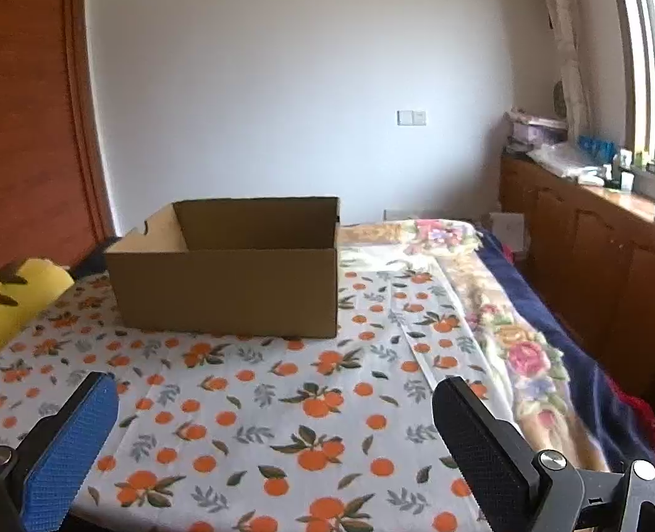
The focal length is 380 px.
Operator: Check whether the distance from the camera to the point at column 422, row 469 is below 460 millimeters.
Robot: Yep
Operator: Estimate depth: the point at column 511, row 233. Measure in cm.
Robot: 196.4
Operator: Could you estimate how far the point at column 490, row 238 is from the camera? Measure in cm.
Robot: 140.8
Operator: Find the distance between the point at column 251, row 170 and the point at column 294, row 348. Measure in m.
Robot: 1.911
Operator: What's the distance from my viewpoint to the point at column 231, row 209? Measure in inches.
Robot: 25.5
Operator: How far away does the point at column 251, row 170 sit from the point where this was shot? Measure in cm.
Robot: 220.3
